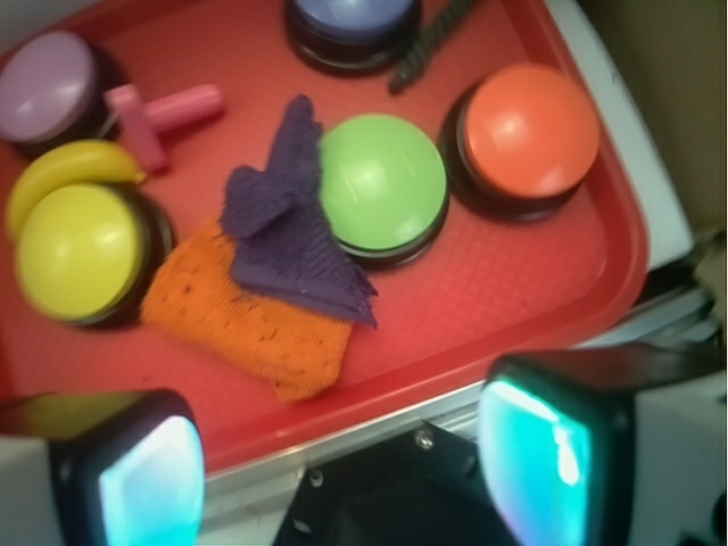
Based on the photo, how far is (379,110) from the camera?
0.750 ft

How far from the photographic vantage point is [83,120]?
0.201 metres

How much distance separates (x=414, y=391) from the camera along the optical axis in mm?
200

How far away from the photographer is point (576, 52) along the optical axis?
240 millimetres

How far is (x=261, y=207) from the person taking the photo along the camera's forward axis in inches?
6.72

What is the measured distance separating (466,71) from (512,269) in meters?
0.129

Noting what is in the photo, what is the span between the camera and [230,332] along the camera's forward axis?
7.00 inches

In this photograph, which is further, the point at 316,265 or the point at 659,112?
the point at 659,112

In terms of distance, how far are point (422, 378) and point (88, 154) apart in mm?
221

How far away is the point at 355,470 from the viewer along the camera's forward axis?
189mm

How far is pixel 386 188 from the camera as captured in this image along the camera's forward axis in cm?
18.4

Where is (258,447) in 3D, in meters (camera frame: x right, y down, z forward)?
(-0.047, 0.092, 0.201)

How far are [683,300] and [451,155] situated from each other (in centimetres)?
17.0

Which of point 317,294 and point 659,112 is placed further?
point 659,112

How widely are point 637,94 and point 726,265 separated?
12.6 centimetres

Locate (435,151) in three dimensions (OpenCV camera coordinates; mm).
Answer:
(45, -64, 188)

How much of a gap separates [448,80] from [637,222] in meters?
0.143

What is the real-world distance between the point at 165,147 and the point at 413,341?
19.0 centimetres

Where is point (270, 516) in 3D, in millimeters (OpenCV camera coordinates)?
(-43, 134, 205)

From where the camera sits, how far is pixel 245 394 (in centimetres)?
21.2
